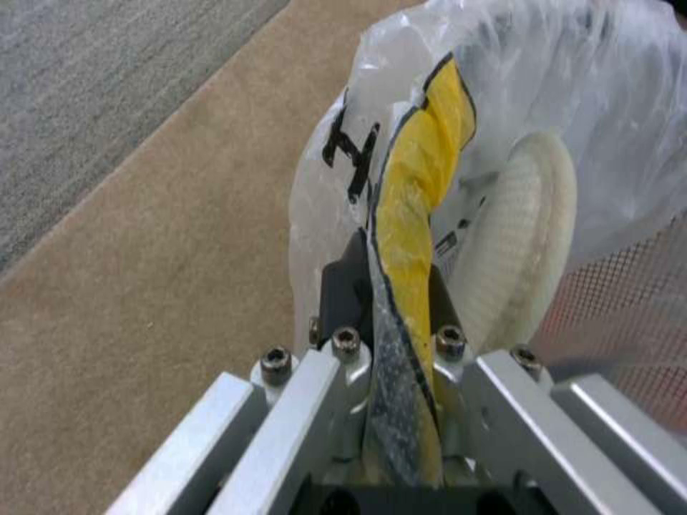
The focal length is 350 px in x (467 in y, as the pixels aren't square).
What depth would a depth sensor at the camera report for the crinkled plastic liner at 529,93? Answer in metres.
0.131 m, roughly.
Could you estimate how far the point at 683,287 is from the camera? Answer in metres.
Looks like 0.182 m.
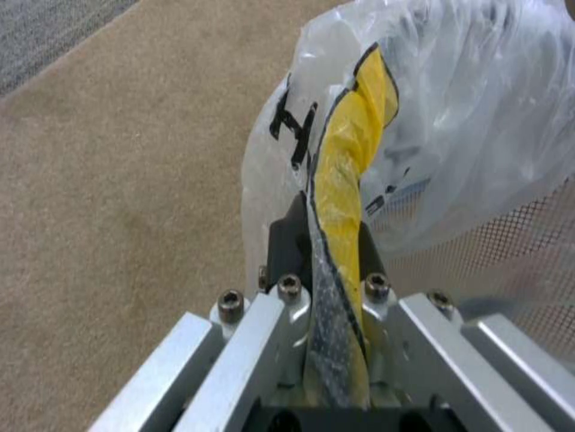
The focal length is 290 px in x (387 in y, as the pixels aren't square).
What depth would a depth sensor at the camera report for the crinkly translucent bin bag at 456,120? Answer in metres.
0.150 m, roughly.
Could you estimate how far the point at 290,336 is from the camera? Answer in metres.
Looks like 0.091 m.
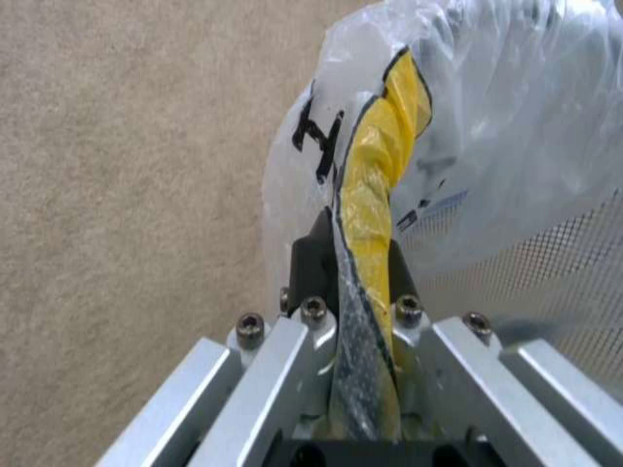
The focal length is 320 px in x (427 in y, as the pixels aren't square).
What depth would a depth sensor at the camera report for the bag at 379,176? Answer in metres.
0.104 m, roughly.
Could you estimate how far the point at 171,360 is from the camera? Answer in metres.
Looks like 0.323 m.
